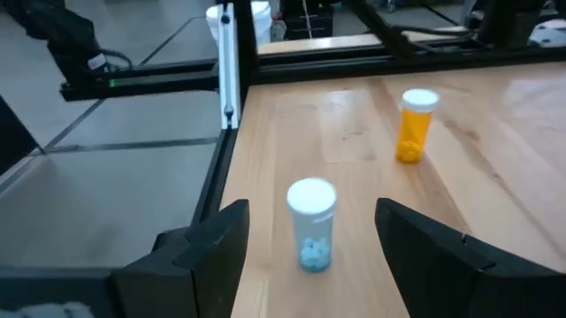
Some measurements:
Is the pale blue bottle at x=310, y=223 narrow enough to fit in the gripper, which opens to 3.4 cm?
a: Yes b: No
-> a
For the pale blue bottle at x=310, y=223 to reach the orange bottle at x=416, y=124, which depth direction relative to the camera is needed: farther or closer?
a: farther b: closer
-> a
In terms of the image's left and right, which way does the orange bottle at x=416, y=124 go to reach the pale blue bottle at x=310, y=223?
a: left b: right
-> a
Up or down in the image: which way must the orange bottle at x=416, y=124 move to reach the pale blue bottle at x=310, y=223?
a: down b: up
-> a
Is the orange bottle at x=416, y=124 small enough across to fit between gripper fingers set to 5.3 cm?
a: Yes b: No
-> a
